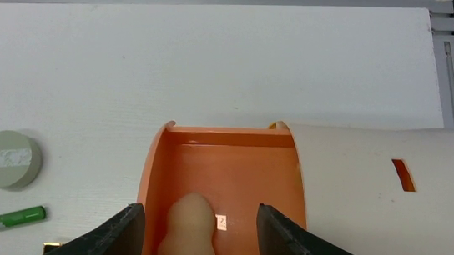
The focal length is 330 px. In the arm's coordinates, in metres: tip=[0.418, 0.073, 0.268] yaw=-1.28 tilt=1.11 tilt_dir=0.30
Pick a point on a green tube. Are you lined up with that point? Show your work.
Green tube: pixel (0, 222)
Where the gripper would land, going straight down: (204, 221)
Offset right in the image ≈ -0.261 m
Offset up in the image ≈ 0.014 m
Image right, in the arm's axes = (cos(yaw), sin(yaw)) = (cos(-1.28), sin(-1.28)) = (0.287, -0.958)
Image up, in the arm's axes = (-sin(yaw), cos(yaw)) = (0.958, 0.287)
Move = offset right × image right + offset up × image up = -0.261 × (0.287, -0.958) + 0.014 × (0.958, 0.287) = (-0.061, 0.254) m
New position = tip + move = (0.418, 0.073) + (-0.061, 0.254) = (0.357, 0.327) m
Distance to move = √((-0.061)² + 0.254²) = 0.261 m
Lined up (within 0.02 m)? 0.261 ≥ 0.02, so no
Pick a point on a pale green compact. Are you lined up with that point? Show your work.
Pale green compact: pixel (7, 161)
Where the gripper would land, going straight down: (204, 221)
Offset right in the image ≈ -0.255 m
Offset up in the image ≈ 0.091 m
Image right, in the arm's axes = (cos(yaw), sin(yaw)) = (cos(-1.28), sin(-1.28)) = (0.287, -0.958)
Image up, in the arm's axes = (-sin(yaw), cos(yaw)) = (0.958, 0.287)
Move = offset right × image right + offset up × image up = -0.255 × (0.287, -0.958) + 0.091 × (0.958, 0.287) = (0.014, 0.270) m
New position = tip + move = (0.418, 0.073) + (0.014, 0.270) = (0.432, 0.343) m
Distance to move = √(0.014² + 0.270²) = 0.270 m
Lined up (within 0.02 m)? 0.270 ≥ 0.02, so no
